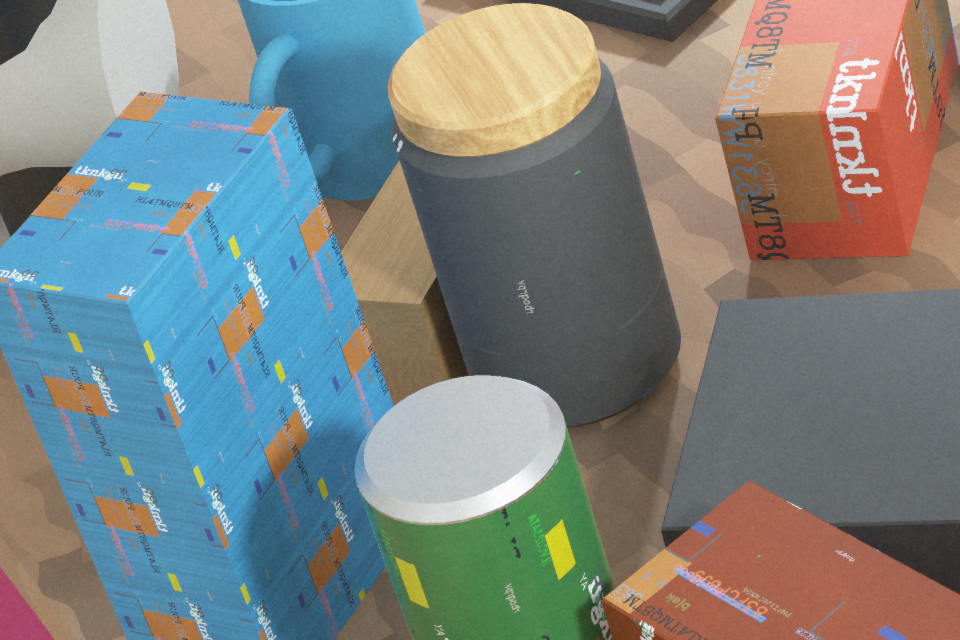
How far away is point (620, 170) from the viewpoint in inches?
44.34

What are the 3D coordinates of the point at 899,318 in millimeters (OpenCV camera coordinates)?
(140, -1, 1096)

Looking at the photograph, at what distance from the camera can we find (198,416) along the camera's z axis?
3.385ft

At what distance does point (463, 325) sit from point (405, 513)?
7.65 inches

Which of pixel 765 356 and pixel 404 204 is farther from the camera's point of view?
pixel 404 204

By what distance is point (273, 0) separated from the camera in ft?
4.335

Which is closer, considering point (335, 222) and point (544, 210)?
point (544, 210)

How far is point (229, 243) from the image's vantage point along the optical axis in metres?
1.034

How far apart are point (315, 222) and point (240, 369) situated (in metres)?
0.059

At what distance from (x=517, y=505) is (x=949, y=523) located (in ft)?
0.463

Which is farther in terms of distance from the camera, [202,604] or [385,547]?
[202,604]

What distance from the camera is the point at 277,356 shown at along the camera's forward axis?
3.497 feet

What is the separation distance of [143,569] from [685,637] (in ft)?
0.686

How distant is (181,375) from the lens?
3.350ft

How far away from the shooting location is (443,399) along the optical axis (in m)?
1.007

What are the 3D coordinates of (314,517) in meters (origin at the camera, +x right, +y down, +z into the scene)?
(-0.055, 0.066, 1.097)

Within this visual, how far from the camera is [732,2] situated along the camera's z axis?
1365 mm

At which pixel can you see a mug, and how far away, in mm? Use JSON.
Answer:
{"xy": [334, 81], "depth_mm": 1284}
